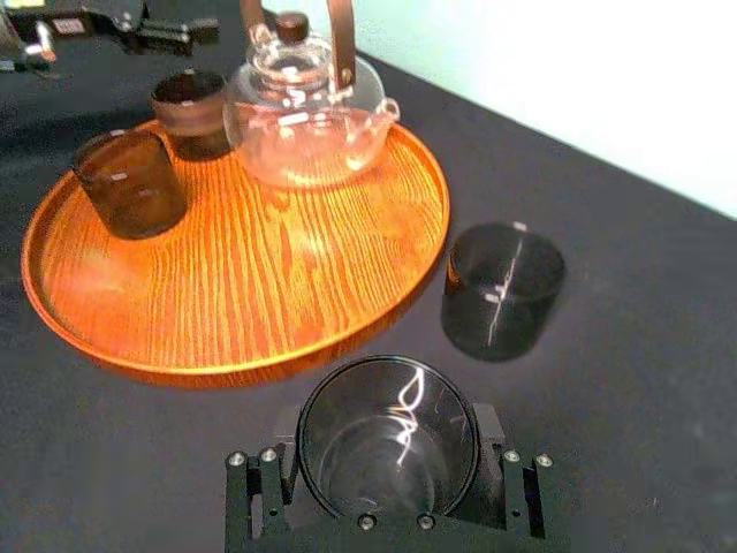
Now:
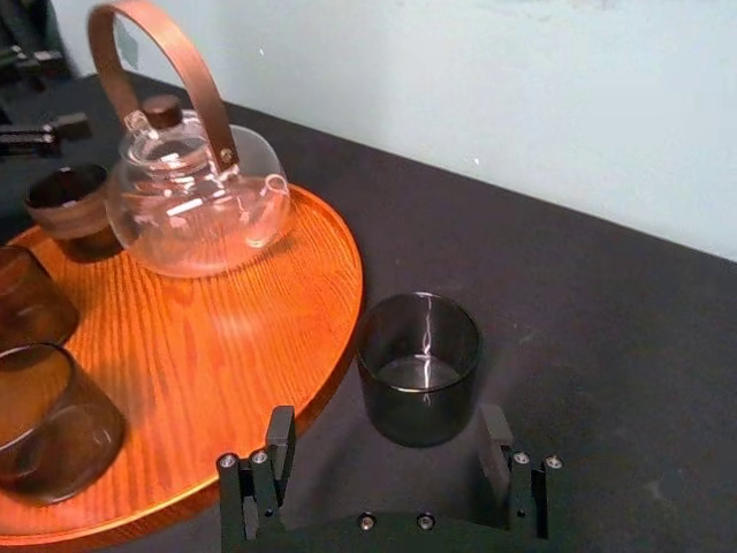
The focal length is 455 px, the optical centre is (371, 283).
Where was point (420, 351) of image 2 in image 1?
[501, 282]
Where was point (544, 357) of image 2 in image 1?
[611, 306]
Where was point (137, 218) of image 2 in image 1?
[251, 122]
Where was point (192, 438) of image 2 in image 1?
[286, 319]
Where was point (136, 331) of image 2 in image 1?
[237, 225]
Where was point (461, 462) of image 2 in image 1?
[523, 378]
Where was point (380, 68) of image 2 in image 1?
[490, 18]
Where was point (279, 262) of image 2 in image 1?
[370, 187]
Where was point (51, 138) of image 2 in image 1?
[187, 38]
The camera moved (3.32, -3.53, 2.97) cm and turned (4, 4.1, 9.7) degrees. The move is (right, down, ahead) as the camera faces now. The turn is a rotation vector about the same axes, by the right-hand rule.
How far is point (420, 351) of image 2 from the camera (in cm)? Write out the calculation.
In image 1: (501, 282)
Lens distortion: small
With the camera's turn undone = (501, 282) rotated by (-4, -4.1, -9.7) degrees = (467, 295)
Parallax in y = 295 - 351 = -56 px
Pixels from centre = 295 - 283 = 12 px
Depth = (focal length * move down - pixels from centre * move ahead) / parallax = (455 * (-3.53) - 12 * 2.97) / (-56) = (-1606.15 - 35.64) / (-56) = -1641.79 / (-56) = 29.3 cm
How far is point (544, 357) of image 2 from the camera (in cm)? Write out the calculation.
In image 1: (611, 306)
Lens distortion: small
With the camera's turn undone = (611, 306) rotated by (-4, -4.1, -9.7) degrees = (575, 300)
Parallax in y = 300 - 357 = -57 px
Pixels from centre = 300 - 283 = 17 px
Depth = (focal length * move down - pixels from centre * move ahead) / parallax = (455 * (-3.53) - 17 * 2.97) / (-57) = (-1606.15 - 50.49) / (-57) = -1656.64 / (-57) = 29.1 cm
